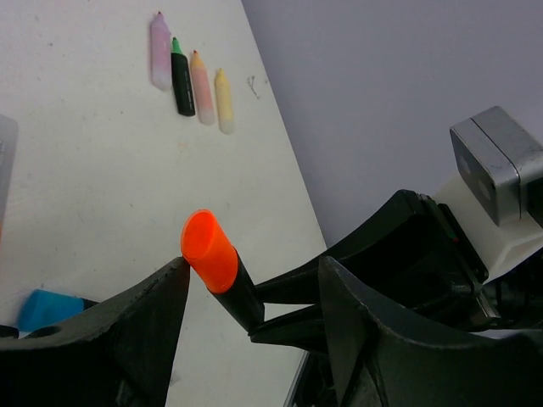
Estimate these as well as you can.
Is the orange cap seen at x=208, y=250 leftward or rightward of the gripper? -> left
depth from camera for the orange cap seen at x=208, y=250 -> Roughly 13.5 centimetres from the viewpoint.
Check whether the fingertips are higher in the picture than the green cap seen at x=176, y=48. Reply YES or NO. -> NO.
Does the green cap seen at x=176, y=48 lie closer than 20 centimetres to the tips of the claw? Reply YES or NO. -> NO
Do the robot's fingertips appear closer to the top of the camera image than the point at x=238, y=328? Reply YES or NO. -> YES.
